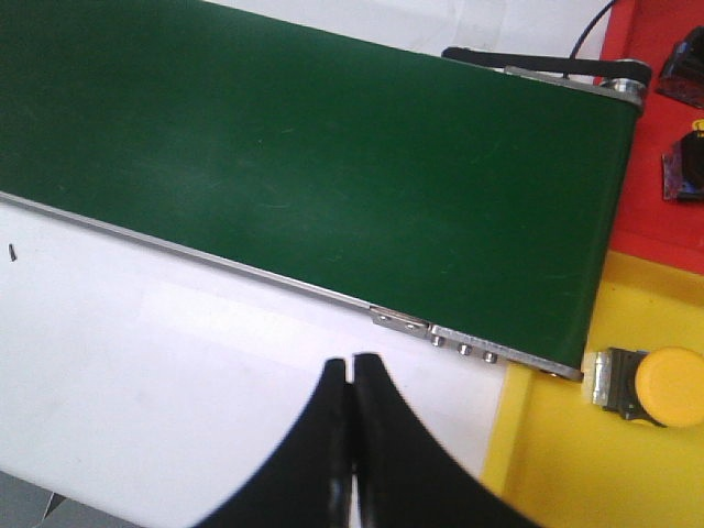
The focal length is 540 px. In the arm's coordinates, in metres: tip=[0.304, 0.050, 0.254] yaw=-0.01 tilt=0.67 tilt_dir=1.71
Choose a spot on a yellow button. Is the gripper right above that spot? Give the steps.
Yellow button: pixel (671, 373)
Going straight down, the gripper lands at: (396, 410)
Error right in the picture ≈ 0.131 m
Error up in the picture ≈ 0.013 m
Picture right, in the arm's axes = (cos(yaw), sin(yaw)) = (cos(-0.01), sin(-0.01)) = (1.000, -0.010)
Picture up, in the arm's axes = (-sin(yaw), cos(yaw)) = (0.010, 1.000)
Move = error right * picture right + error up * picture up = 0.131 * (1.000, -0.010) + 0.013 * (0.010, 1.000) = (0.131, 0.012) m
New position = tip + move = (0.304, 0.050) + (0.131, 0.012) = (0.435, 0.062) m
Distance to move = sqrt(0.131^2 + 0.012^2) = 0.132 m
Lined up (within 0.02 m)? 0.132 >= 0.02, so no
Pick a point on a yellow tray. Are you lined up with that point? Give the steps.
Yellow tray: pixel (575, 466)
Going straight down, the gripper lands at: (396, 410)
Error right in the picture ≈ 0.100 m
Error up in the picture ≈ -0.033 m
Picture right, in the arm's axes = (cos(yaw), sin(yaw)) = (cos(-0.01), sin(-0.01)) = (1.000, -0.010)
Picture up, in the arm's axes = (-sin(yaw), cos(yaw)) = (0.010, 1.000)
Move = error right * picture right + error up * picture up = 0.100 * (1.000, -0.010) + (-0.033) * (0.010, 1.000) = (0.100, -0.034) m
New position = tip + move = (0.304, 0.050) + (0.100, -0.034) = (0.404, 0.016) m
Distance to move = sqrt(0.100^2 + (-0.034)^2) = 0.106 m
Lined up (within 0.02 m)? 0.106 >= 0.02, so no
